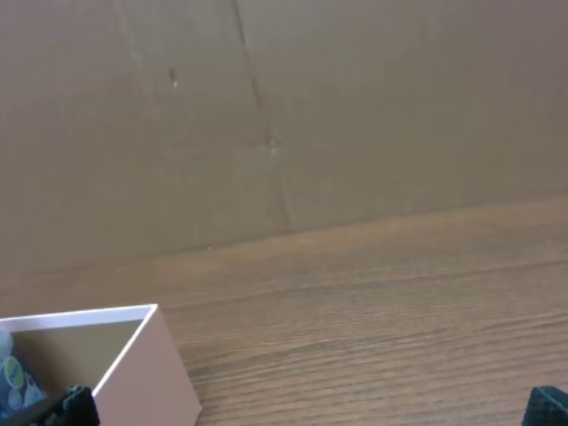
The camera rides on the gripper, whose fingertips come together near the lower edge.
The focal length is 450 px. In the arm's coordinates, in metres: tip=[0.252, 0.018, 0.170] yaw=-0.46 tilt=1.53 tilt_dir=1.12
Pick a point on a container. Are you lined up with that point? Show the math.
Container: pixel (162, 382)
Spot straight below the gripper: below the image
Error right in the image ≈ -0.127 m
Error up in the image ≈ 0.169 m
Image right, in the arm's axes = (cos(yaw), sin(yaw)) = (cos(-0.46), sin(-0.46)) = (0.896, -0.444)
Image up, in the arm's axes = (-sin(yaw), cos(yaw)) = (0.444, 0.896)
Move = error right × image right + error up × image up = -0.127 × (0.896, -0.444) + 0.169 × (0.444, 0.896) = (-0.039, 0.208) m
Target = tip + move = (0.252, 0.018) + (-0.039, 0.208) = (0.213, 0.226) m
Distance to move = √((-0.039)² + 0.208²) = 0.212 m
Lined up (within 0.02 m)? 0.212 ≥ 0.02, so no
